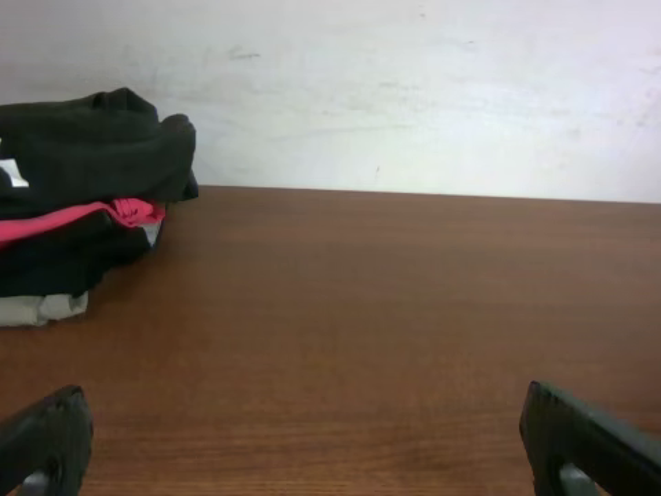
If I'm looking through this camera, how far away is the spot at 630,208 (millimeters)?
664 millimeters
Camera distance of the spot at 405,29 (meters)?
0.539 meters
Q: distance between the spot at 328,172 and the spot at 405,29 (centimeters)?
20.1 centimeters
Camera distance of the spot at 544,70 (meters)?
0.577 meters
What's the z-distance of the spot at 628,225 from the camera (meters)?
0.615 meters
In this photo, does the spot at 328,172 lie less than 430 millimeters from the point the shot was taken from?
no
